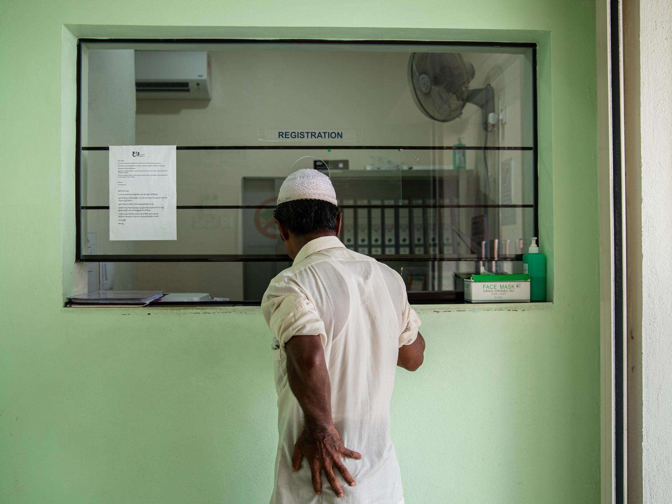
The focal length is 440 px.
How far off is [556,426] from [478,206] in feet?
3.12

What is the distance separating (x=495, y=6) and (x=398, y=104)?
58cm

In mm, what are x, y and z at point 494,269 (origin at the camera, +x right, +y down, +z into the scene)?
(702, 75, 1948)

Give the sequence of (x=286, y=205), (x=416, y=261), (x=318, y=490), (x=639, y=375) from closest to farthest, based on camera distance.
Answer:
(x=318, y=490) → (x=286, y=205) → (x=639, y=375) → (x=416, y=261)

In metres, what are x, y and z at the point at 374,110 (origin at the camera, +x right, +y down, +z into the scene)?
(0.19, -0.69, 2.15)

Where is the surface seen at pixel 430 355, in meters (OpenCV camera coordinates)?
(0.37, 0.41, 1.73)

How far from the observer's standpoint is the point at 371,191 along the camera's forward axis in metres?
1.97

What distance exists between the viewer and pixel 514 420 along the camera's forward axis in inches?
69.3

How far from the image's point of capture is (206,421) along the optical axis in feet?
5.48

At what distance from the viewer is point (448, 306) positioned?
68.4 inches

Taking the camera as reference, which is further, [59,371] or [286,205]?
[59,371]

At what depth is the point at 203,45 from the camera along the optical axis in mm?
1807

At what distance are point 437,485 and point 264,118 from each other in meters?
1.69

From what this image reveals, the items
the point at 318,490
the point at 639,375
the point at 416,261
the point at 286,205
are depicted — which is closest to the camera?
the point at 318,490

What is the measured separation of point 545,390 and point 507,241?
0.64 metres

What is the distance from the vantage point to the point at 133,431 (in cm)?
165

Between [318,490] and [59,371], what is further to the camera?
[59,371]

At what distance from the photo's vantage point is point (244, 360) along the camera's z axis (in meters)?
1.67

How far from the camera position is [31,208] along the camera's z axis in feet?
5.39

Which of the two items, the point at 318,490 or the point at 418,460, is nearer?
the point at 318,490

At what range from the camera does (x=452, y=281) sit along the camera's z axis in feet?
6.45

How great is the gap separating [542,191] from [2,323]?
2217mm

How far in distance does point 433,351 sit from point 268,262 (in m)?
0.82
